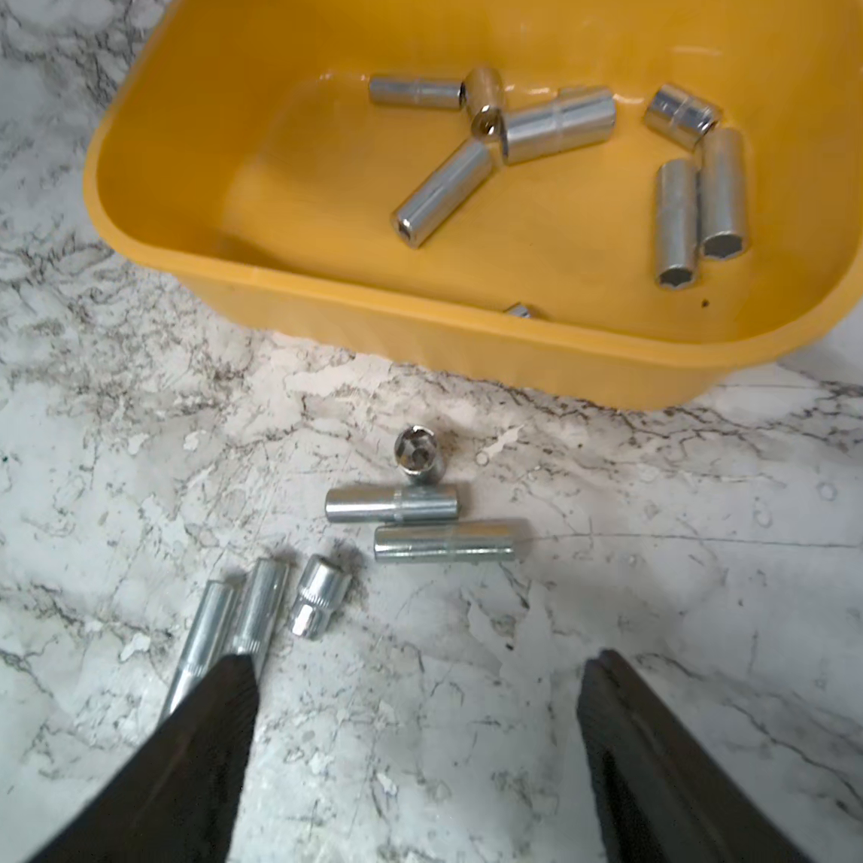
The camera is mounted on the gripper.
Where does the short socket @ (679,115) lie, in mm, relative to the point between the gripper's closed fingertips? Use camera axes x right, y down, z forward.

107, -160, 113

